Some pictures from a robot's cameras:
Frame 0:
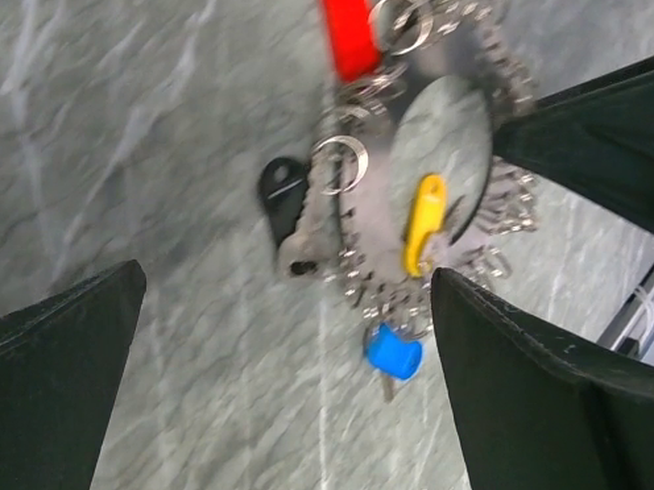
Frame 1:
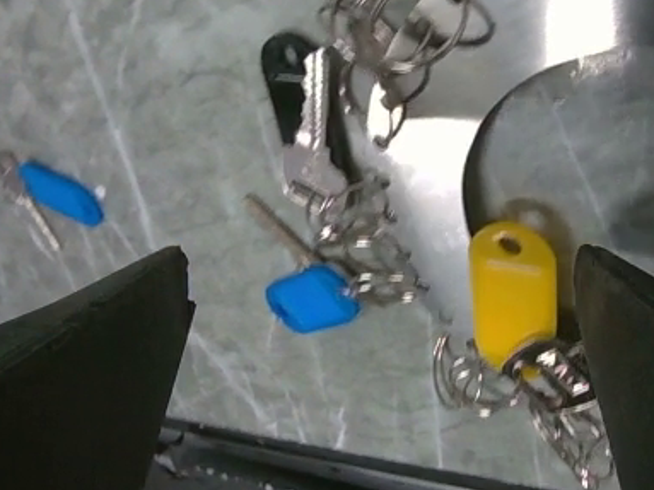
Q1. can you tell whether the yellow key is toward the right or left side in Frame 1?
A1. right

